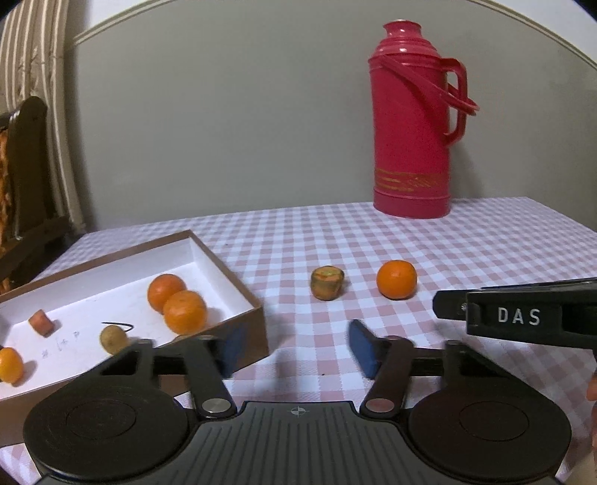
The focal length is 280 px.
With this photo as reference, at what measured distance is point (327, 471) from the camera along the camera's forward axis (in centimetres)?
4.1

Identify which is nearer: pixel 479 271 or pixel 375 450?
pixel 375 450

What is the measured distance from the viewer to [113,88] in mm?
456

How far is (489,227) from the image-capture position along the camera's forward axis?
15.36 inches

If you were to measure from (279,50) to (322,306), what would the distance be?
50.5cm

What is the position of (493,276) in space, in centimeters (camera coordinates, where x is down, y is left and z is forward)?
(2.2, -22.4, 26.3)

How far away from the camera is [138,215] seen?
58.9 centimetres

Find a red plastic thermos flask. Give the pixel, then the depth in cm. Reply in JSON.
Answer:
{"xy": [412, 119], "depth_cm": 37.9}

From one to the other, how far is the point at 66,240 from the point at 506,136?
1124 millimetres

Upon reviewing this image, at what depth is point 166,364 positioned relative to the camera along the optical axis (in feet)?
0.279

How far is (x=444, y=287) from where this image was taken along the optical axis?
25.7cm

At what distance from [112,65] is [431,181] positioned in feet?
2.431

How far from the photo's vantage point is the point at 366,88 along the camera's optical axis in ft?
1.581

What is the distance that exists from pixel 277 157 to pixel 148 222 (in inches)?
13.44

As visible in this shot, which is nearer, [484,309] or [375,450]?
[375,450]

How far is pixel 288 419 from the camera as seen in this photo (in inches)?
2.23

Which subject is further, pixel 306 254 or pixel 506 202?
pixel 506 202

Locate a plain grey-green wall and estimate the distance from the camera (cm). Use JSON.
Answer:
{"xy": [224, 131], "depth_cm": 51.8}

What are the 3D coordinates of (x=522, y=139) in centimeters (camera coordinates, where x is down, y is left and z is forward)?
(-30.3, -57.6, 49.5)
